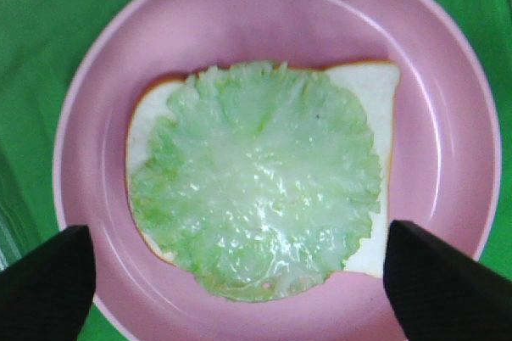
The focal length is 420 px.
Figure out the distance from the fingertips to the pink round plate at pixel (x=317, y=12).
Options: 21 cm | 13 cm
13 cm
